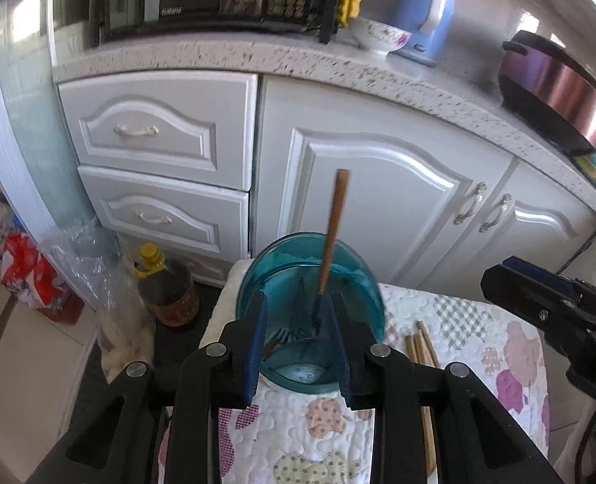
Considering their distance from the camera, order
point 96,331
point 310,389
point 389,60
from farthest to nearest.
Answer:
point 96,331
point 389,60
point 310,389

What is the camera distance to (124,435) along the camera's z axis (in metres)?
0.04

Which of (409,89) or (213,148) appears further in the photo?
(213,148)

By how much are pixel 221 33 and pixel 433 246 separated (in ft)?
1.95

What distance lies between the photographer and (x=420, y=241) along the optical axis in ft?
1.73

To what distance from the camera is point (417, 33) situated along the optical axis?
421mm

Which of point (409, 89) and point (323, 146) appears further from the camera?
point (323, 146)

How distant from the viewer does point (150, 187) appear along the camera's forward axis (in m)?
0.48

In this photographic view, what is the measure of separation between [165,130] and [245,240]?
0.938ft

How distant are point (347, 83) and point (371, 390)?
348 millimetres

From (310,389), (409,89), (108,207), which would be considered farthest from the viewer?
(108,207)

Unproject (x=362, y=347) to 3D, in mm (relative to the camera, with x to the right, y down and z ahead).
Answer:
(22, 36, 83)

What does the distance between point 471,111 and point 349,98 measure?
0.595 feet

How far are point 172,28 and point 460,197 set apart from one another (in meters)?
0.64

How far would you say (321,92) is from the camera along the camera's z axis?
33.3 centimetres

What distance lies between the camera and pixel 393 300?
35.9cm

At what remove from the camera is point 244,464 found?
0.653ft

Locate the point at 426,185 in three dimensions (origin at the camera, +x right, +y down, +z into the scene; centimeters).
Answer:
(22.6, -9.8, 42.1)

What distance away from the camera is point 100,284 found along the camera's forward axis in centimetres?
44.4

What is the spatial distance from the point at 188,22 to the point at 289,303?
504 millimetres

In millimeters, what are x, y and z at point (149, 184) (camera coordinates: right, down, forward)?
(-302, -116, 475)

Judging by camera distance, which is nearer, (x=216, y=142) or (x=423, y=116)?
(x=423, y=116)

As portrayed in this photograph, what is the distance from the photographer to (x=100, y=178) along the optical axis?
1.571 feet
